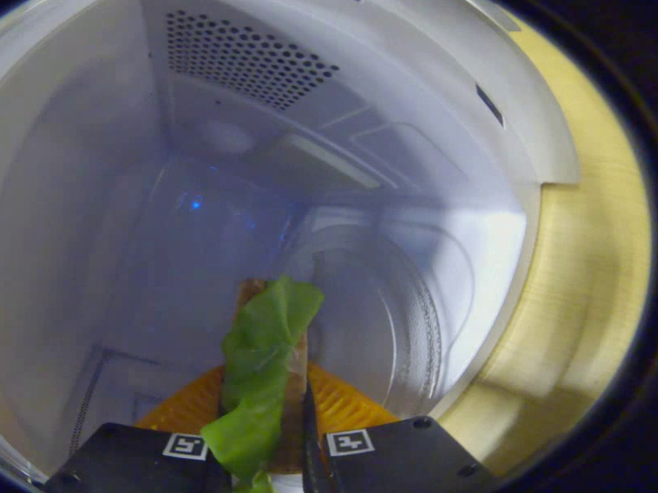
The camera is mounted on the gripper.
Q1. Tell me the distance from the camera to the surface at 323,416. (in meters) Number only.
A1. 0.082

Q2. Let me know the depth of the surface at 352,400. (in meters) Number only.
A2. 0.095

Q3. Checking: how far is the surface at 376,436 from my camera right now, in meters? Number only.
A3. 0.062

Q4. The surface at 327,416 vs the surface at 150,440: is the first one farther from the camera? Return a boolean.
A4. true

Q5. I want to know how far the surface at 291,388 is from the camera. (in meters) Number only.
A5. 0.098

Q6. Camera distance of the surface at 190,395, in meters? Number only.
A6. 0.084

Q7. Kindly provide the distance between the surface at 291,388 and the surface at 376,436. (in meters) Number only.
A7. 0.049

